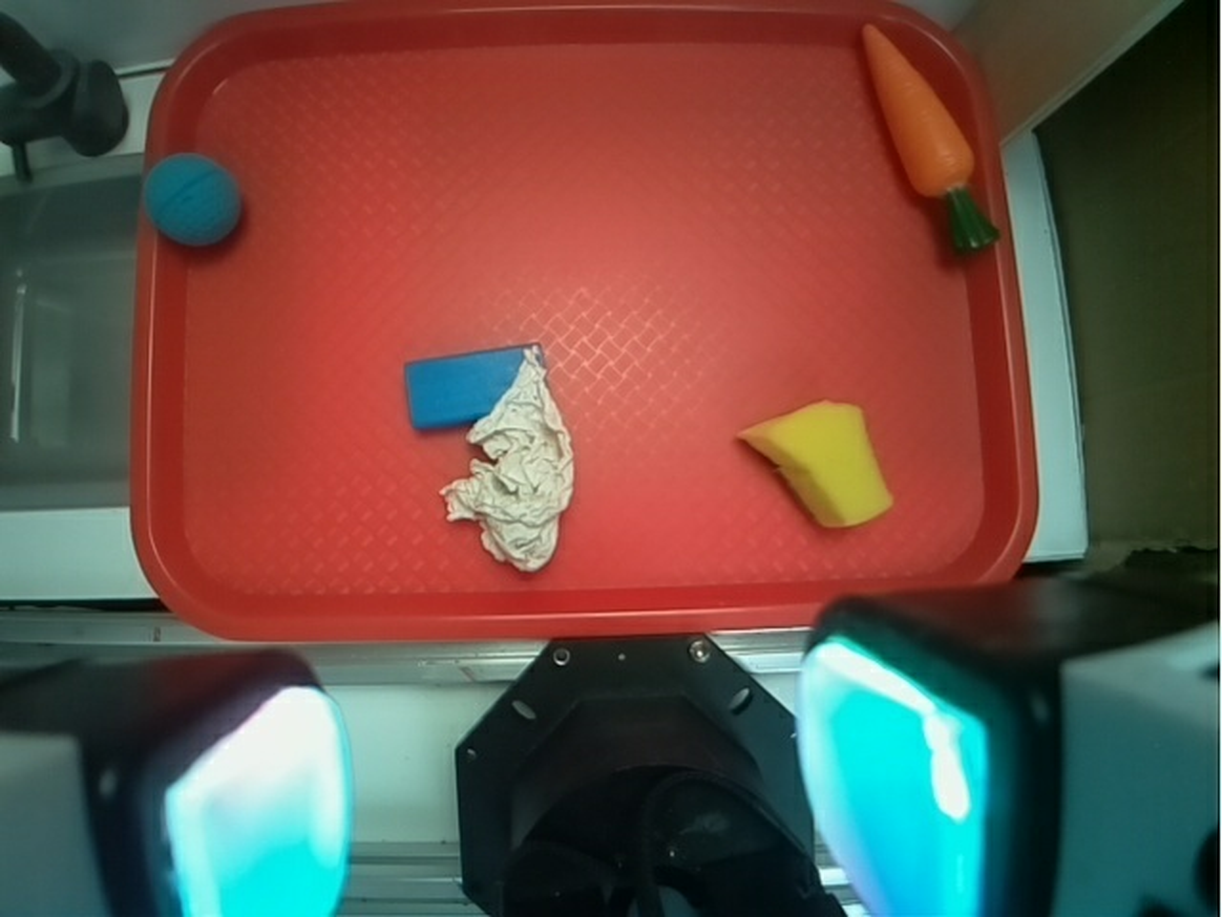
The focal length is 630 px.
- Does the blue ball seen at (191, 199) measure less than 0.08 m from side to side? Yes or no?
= yes
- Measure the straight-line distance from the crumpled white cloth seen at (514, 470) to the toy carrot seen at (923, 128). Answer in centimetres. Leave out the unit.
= 25
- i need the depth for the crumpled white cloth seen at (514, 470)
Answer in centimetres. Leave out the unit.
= 26
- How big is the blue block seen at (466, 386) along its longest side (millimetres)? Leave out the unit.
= 46
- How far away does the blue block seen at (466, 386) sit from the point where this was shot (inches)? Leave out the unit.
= 11
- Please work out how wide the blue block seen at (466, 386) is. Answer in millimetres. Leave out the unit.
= 30
